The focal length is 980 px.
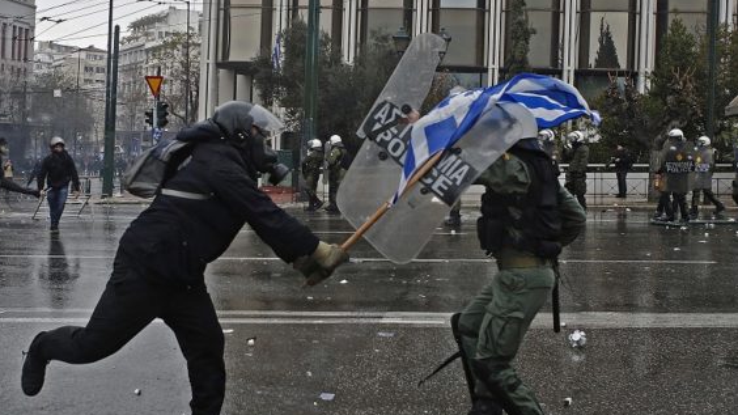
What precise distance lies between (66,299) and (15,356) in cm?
265

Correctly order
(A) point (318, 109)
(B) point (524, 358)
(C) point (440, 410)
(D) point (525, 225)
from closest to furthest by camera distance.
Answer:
(D) point (525, 225) → (C) point (440, 410) → (B) point (524, 358) → (A) point (318, 109)

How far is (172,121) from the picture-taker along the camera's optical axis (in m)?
77.1

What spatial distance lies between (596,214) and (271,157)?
57.4 feet

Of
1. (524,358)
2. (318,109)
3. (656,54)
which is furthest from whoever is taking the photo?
(656,54)

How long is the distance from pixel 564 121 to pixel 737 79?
2957 cm

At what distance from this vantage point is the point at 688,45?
3111 cm

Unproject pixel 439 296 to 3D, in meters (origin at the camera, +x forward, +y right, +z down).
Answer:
(9.27, 0.66, 0.84)

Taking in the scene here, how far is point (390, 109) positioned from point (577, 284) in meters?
5.85

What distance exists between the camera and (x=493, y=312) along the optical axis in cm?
439

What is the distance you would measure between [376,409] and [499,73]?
4065 cm

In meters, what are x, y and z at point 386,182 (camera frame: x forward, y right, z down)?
(4.70, 0.08, -0.12)

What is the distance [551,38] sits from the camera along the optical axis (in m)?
45.6

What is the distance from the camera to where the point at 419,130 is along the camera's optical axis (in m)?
4.38

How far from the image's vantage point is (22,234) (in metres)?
16.1

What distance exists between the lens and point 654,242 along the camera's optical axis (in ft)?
47.2

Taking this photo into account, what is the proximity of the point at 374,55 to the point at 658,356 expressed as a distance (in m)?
32.2

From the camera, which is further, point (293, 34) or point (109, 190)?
point (293, 34)

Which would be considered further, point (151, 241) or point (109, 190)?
point (109, 190)

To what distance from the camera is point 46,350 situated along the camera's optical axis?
466cm

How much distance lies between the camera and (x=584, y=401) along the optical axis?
557 centimetres

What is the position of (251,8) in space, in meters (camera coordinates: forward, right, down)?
(46.93, -5.56, -9.45)

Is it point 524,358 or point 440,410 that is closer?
point 440,410
